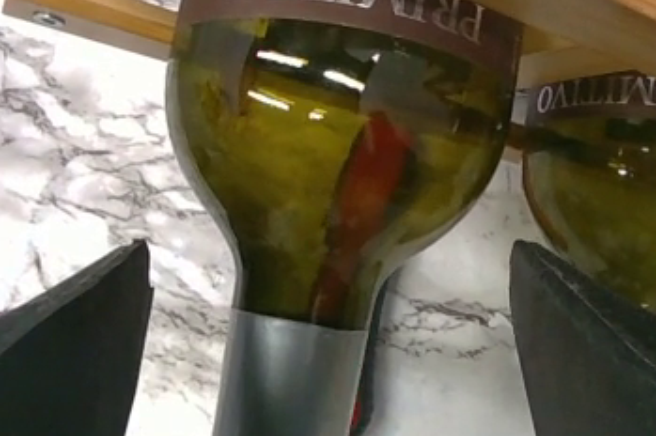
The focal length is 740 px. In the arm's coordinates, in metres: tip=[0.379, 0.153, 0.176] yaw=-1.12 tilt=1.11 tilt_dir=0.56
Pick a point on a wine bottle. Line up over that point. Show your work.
Wine bottle: at (339, 87)
Where the gripper would land: (326, 263)
Offset right in the picture: about 0.009 m
Offset up in the picture: about 0.028 m
Picture right, in the arm's axes = (cos(yaw), sin(yaw)) = (cos(-1.12), sin(-1.12)) = (0.436, -0.900)
Picture up, in the arm's axes = (-sin(yaw), cos(yaw)) = (0.900, 0.436)
Move = offset right * picture right + offset up * picture up = 0.009 * (0.436, -0.900) + 0.028 * (0.900, 0.436) = (0.029, 0.004) m
Target = tip + move = (0.379, 0.153) + (0.029, 0.004) = (0.408, 0.157) m
Length of the move = sqrt(0.029^2 + 0.004^2) = 0.029 m
Lined up already (within 0.02 m)? 0.029 >= 0.02, so no
